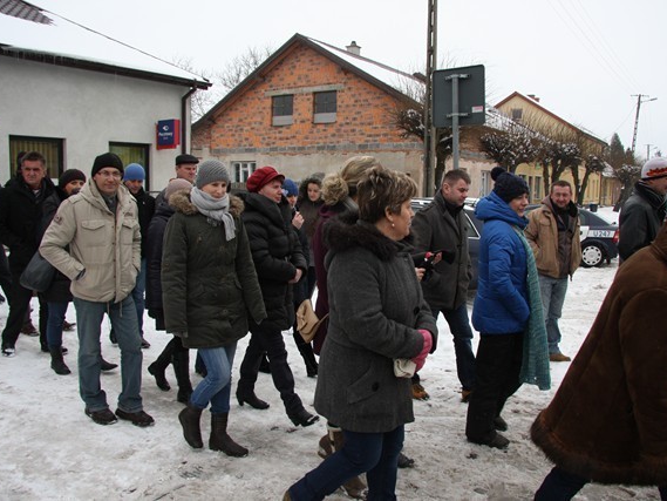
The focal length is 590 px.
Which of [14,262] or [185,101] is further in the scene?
[185,101]

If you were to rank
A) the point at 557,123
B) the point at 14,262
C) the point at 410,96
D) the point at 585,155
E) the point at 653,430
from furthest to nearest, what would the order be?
the point at 557,123 → the point at 585,155 → the point at 410,96 → the point at 14,262 → the point at 653,430

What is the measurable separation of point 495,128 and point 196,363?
21791 mm

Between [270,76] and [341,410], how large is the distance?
79.1 ft

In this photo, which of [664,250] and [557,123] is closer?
[664,250]

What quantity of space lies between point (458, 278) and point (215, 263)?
207cm

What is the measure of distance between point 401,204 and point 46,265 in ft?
11.4

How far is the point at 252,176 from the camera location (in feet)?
14.2

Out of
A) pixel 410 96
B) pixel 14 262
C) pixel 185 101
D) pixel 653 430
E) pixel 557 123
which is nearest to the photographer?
pixel 653 430

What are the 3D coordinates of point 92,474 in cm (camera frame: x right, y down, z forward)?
(-146, 135, 360)

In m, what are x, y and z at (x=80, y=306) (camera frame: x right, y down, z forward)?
(-1.83, 0.41, 4.30)

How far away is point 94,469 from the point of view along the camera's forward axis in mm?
3654

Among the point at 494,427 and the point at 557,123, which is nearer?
the point at 494,427

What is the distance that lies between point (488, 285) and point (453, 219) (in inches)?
35.2

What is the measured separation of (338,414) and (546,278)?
4.34 meters

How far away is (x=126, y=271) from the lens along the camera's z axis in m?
4.36

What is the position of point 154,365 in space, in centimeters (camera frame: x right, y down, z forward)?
(-157, 100, 520)

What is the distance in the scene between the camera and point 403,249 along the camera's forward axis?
2.81 m

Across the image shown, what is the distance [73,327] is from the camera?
6.93m

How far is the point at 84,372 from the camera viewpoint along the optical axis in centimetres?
437

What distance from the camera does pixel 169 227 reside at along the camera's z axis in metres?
3.84

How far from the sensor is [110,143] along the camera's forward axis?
13.5 m

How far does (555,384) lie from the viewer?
18.0 feet
